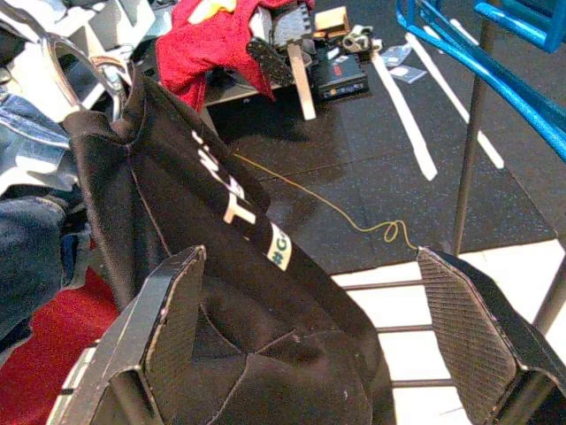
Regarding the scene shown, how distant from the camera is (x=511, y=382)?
0.068m

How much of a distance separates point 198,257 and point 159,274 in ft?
0.053

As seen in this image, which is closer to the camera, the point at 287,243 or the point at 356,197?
the point at 287,243

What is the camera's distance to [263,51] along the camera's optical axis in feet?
3.416

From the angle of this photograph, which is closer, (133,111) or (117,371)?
(117,371)

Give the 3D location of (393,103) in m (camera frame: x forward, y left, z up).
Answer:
(1.406, -0.431, 0.405)

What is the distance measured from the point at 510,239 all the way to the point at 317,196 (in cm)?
54.4

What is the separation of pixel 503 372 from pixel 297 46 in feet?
4.269

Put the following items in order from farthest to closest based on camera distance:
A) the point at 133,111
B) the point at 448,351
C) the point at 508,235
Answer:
the point at 508,235 → the point at 133,111 → the point at 448,351

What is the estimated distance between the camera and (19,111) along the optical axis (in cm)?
35.9

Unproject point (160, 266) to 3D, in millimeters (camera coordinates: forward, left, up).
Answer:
(100, 35, -17)

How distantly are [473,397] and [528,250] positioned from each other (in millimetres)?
971

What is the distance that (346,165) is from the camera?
1.226 m

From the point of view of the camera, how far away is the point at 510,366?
6.7 centimetres

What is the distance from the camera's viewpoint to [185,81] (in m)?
1.183

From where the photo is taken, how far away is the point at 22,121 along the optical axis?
1.155 ft

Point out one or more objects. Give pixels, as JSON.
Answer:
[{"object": "black shirt", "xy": [222, 266]}]

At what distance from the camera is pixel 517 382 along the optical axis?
6.7 centimetres
